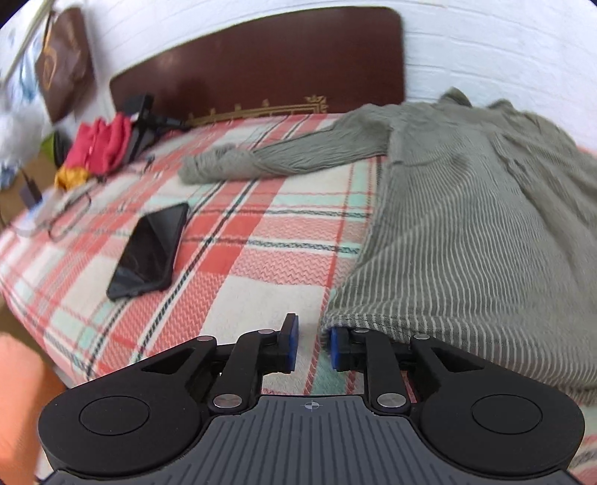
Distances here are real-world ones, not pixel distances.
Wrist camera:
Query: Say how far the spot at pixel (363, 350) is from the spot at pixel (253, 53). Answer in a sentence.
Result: Between the spot at pixel (363, 350) and the spot at pixel (253, 53), the distance is 61.0 centimetres.
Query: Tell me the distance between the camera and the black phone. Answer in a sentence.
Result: The camera is separated from the black phone by 23.4 centimetres.
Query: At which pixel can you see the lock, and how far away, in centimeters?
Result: I can't spot any lock.
